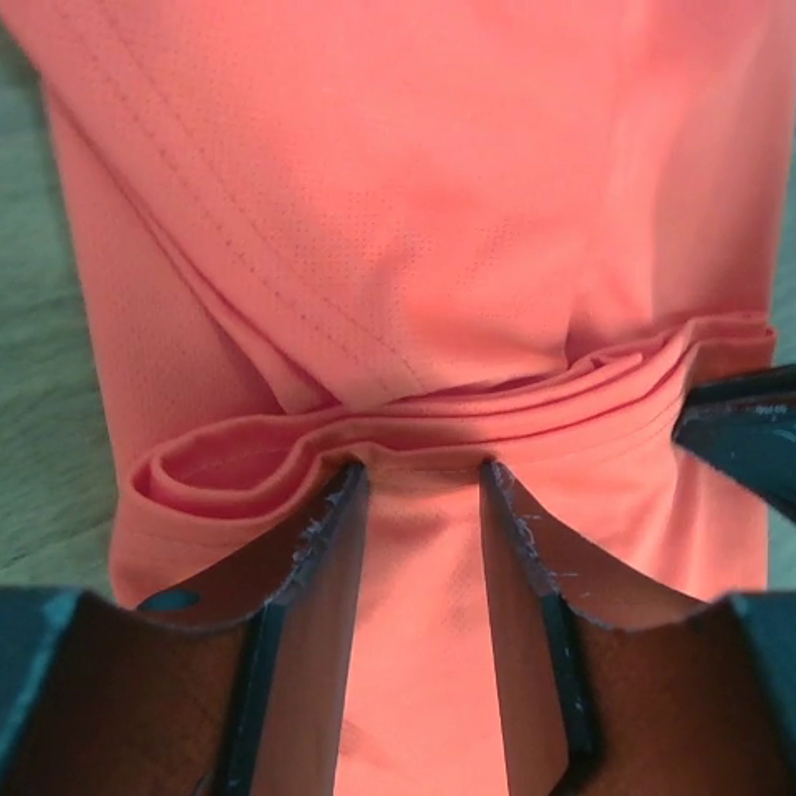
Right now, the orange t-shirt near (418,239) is five centimetres from the gripper tips.
